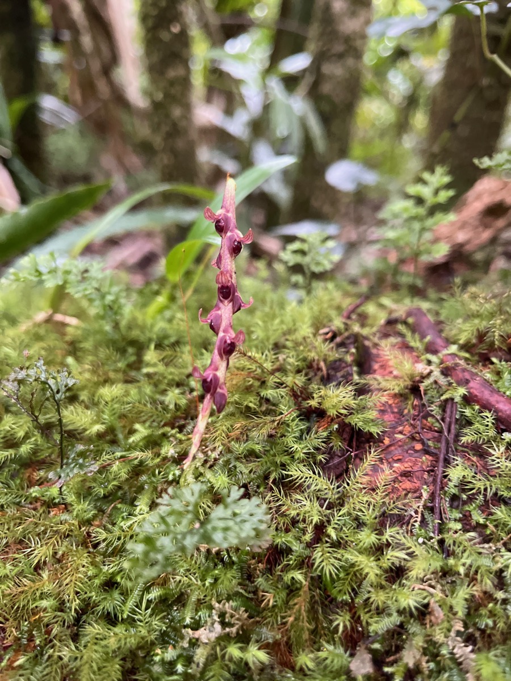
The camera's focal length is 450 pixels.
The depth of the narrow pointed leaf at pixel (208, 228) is 146 mm.
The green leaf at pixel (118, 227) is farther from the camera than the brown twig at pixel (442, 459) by 90 mm.
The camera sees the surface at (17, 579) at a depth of 101 mm.
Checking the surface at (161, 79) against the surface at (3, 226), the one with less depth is the surface at (3, 226).
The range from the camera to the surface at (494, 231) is 198 mm.
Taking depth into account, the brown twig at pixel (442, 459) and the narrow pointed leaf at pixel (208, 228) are 97 mm apart.
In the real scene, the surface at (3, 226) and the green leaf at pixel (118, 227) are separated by 45 mm, point to point.
